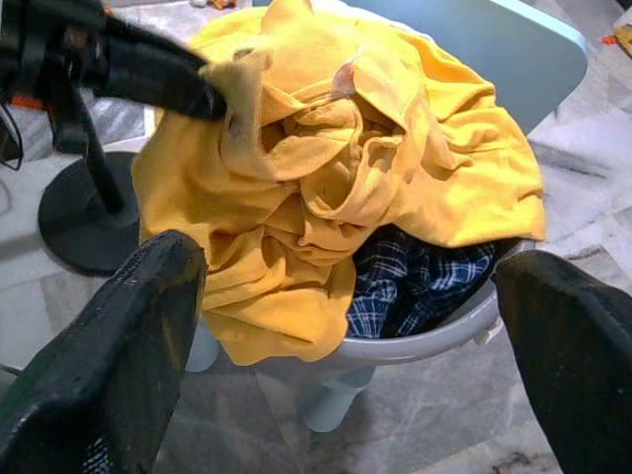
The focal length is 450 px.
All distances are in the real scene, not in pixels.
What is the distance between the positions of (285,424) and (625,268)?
0.955 meters

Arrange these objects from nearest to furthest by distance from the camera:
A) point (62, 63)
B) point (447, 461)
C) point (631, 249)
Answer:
point (62, 63) → point (447, 461) → point (631, 249)

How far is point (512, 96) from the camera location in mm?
491

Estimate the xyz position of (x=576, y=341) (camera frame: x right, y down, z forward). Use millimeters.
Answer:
(43, 17, 74)

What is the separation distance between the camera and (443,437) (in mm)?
878

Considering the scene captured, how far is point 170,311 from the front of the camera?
7.9 centimetres

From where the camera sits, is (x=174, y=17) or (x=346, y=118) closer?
(x=346, y=118)

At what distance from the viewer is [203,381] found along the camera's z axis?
84.3 centimetres

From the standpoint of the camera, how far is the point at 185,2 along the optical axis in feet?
4.336

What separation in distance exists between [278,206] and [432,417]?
766mm

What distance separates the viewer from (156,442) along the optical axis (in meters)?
0.076

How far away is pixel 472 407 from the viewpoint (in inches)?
36.10

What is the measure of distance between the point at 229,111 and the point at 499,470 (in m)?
0.898

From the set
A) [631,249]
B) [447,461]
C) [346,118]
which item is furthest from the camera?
[631,249]

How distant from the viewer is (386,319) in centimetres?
35.6

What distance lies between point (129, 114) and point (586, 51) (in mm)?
972

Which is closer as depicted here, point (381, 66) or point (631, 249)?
point (381, 66)

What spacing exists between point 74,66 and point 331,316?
203 millimetres

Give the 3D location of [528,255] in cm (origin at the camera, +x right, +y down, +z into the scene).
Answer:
(4.6, 0.4, 9.8)

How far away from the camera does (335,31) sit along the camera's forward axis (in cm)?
29.7

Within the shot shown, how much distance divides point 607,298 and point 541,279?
13mm

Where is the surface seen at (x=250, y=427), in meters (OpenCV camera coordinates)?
(-0.121, 0.352, 0.821)

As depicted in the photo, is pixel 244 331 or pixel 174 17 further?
pixel 174 17
